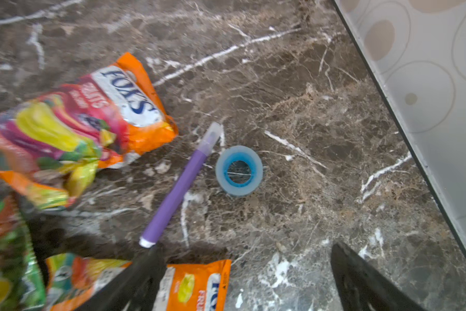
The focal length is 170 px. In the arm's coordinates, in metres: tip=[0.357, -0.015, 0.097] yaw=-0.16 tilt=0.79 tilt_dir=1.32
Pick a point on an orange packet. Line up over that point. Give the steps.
Orange packet: at (193, 285)
Spot straight below the gripper: (240, 236)
Offset right in the picture ≈ -0.039 m
Offset up in the picture ≈ -0.033 m
Picture right, in the arm's axes = (cos(yaw), sin(yaw)) = (cos(-0.16), sin(-0.16)) = (0.987, -0.159)
Picture up, in the arm's axes = (-sin(yaw), cos(yaw)) = (0.159, 0.987)
Move = offset right * picture right + offset up * picture up = -0.039 * (0.987, -0.159) + (-0.033) * (0.159, 0.987) = (-0.044, -0.026) m
Goal = tip + move = (0.357, -0.015) + (-0.044, -0.026) = (0.313, -0.041) m
Length of the move = sqrt((-0.044)^2 + (-0.026)^2) = 0.051 m
Lined up to begin with (within 0.02 m)? 0.051 >= 0.02, so no
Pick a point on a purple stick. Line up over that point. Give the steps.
Purple stick: at (180, 186)
Spot straight below the gripper: (240, 236)
Offset right in the picture ≈ -0.062 m
Offset up in the picture ≈ 0.045 m
Picture right, in the arm's axes = (cos(yaw), sin(yaw)) = (cos(-0.16), sin(-0.16)) = (0.987, -0.159)
Picture up, in the arm's axes = (-sin(yaw), cos(yaw)) = (0.159, 0.987)
Move = offset right * picture right + offset up * picture up = -0.062 * (0.987, -0.159) + 0.045 * (0.159, 0.987) = (-0.054, 0.054) m
Goal = tip + move = (0.357, -0.015) + (-0.054, 0.054) = (0.303, 0.039) m
Length of the move = sqrt((-0.054)^2 + 0.054^2) = 0.076 m
Lined up to begin with (within 0.02 m)? 0.076 >= 0.02, so no
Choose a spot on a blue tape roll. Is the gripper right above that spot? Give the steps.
Blue tape roll: at (239, 170)
Spot straight below the gripper: (240, 236)
Offset right in the picture ≈ -0.002 m
Offset up in the picture ≈ 0.064 m
Picture right, in the arm's axes = (cos(yaw), sin(yaw)) = (cos(-0.16), sin(-0.16)) = (0.987, -0.159)
Picture up, in the arm's axes = (-sin(yaw), cos(yaw)) = (0.159, 0.987)
Move = offset right * picture right + offset up * picture up = -0.002 * (0.987, -0.159) + 0.064 * (0.159, 0.987) = (0.008, 0.063) m
Goal = tip + move = (0.357, -0.015) + (0.008, 0.063) = (0.365, 0.048) m
Length of the move = sqrt(0.008^2 + 0.063^2) = 0.064 m
Lined up (within 0.02 m)? 0.064 >= 0.02, so no
